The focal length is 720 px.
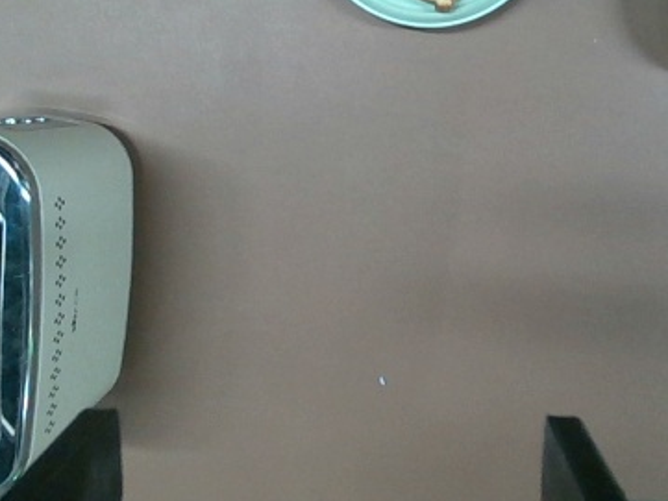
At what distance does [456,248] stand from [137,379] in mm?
306

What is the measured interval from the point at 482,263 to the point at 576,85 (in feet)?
0.55

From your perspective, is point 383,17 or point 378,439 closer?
point 383,17

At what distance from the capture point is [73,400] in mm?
551

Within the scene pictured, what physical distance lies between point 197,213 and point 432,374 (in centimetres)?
24.6

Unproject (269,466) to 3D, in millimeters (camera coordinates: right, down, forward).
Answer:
(-57, 192, 665)

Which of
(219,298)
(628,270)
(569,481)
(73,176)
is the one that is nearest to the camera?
(569,481)

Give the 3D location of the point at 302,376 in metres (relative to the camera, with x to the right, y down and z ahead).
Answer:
(-0.027, 0.109, 0.644)

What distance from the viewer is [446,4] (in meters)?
0.55

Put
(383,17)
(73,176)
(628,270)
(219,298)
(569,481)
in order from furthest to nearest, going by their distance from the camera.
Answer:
(219,298)
(628,270)
(383,17)
(73,176)
(569,481)

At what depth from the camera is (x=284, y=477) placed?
665mm

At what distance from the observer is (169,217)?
628 mm

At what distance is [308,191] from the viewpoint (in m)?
0.61

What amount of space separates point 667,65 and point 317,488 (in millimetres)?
473

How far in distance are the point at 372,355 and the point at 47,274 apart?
279mm

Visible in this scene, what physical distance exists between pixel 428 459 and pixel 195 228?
288 mm

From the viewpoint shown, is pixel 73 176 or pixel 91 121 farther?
pixel 91 121

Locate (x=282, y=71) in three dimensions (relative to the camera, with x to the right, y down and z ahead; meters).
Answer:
(-0.043, -0.150, 0.591)

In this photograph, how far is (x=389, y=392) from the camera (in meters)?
0.64

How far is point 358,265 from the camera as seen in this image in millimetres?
618

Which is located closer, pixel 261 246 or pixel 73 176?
pixel 73 176

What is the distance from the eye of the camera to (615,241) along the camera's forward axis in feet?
1.94

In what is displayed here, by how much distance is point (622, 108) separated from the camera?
56.7 centimetres
